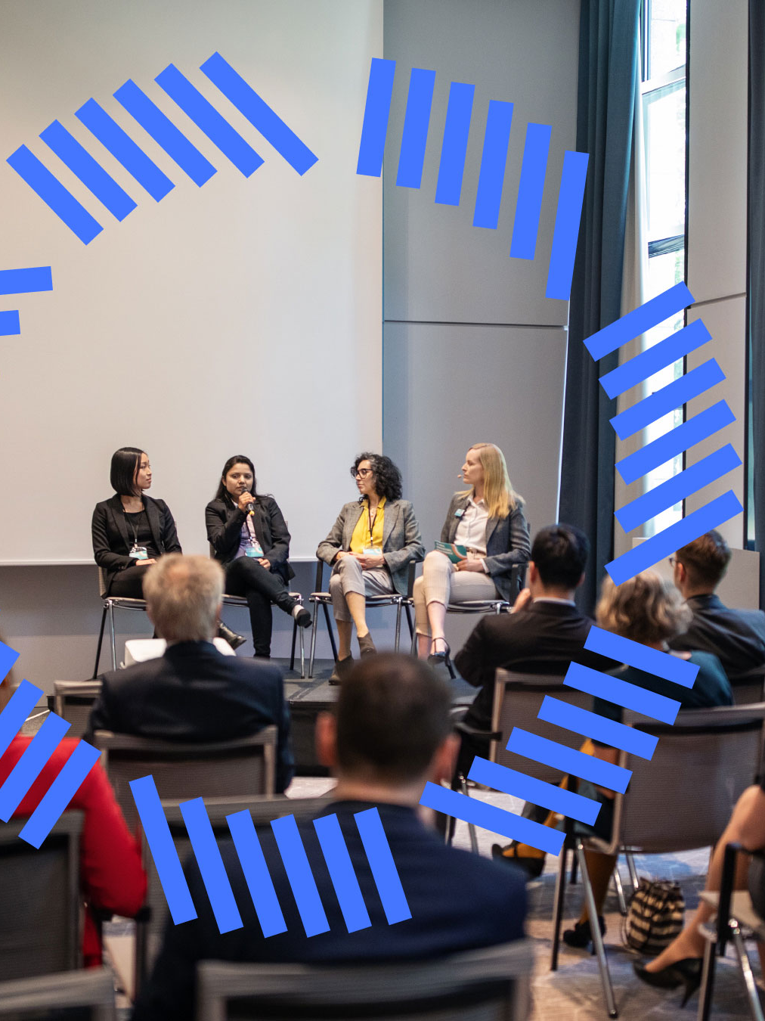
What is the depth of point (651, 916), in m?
3.018
